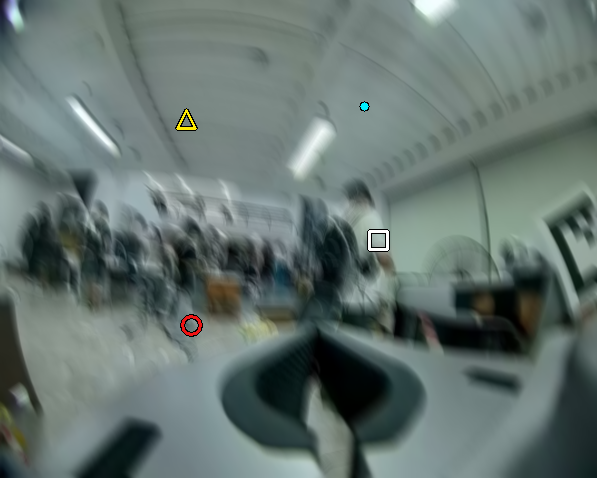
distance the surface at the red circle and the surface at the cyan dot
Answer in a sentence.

The estimated distance from the surface at the cyan dot to the surface at the red circle is 11.7 feet.

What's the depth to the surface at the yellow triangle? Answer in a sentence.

The camera is separated from the surface at the yellow triangle by 5.8 feet.

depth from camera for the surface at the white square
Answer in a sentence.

The z-distance from the camera to the surface at the white square is 3.2 feet.

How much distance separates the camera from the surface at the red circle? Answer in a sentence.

The scene depth at the surface at the red circle is 6.7 feet.

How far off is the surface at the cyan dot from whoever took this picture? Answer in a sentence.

Measured from the camera, the surface at the cyan dot is 4.9 feet away.

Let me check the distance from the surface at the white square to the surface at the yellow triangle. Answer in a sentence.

The distance from the surface at the white square to the surface at the yellow triangle is 8.9 feet.

